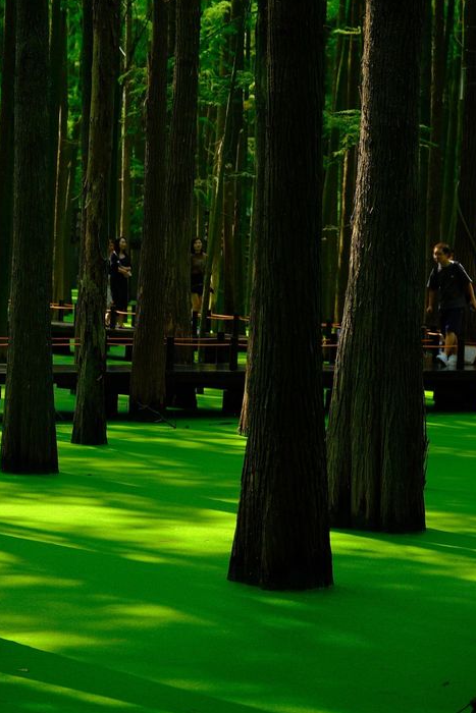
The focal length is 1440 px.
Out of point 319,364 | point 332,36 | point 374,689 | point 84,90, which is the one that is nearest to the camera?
point 374,689

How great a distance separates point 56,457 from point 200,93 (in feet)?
41.4

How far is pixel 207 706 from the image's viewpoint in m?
5.18

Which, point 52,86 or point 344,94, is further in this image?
point 344,94

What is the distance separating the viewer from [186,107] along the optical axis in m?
16.9

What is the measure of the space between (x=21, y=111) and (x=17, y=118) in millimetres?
73

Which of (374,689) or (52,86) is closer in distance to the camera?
(374,689)

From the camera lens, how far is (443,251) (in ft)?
56.6

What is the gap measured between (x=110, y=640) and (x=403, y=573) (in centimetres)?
232

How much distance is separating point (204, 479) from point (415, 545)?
291cm

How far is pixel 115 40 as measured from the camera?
41.7ft

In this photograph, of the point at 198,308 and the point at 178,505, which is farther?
the point at 198,308

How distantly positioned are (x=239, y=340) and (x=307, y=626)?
13.9m

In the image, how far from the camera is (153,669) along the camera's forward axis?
5.67 meters

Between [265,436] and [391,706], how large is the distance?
2227 millimetres

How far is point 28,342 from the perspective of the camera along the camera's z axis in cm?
1103

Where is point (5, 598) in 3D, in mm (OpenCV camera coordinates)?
(-1115, 1162, 6897)

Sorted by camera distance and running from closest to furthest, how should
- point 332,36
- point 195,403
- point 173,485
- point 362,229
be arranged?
point 362,229
point 173,485
point 195,403
point 332,36

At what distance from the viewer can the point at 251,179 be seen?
1151 inches

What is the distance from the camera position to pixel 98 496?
10.3 m

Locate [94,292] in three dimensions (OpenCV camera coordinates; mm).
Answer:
(-1279, -567, 12757)

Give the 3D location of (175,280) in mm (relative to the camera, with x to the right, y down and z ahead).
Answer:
(-765, -934, 17645)

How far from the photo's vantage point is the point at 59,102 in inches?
966
